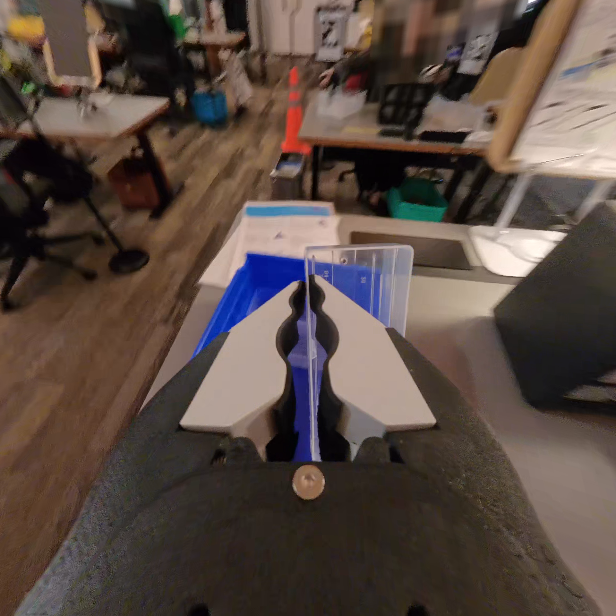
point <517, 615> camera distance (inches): 1.4
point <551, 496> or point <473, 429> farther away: point <551, 496>
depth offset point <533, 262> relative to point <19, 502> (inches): -16.3
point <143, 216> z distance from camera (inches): 83.1
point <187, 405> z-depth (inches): 2.7
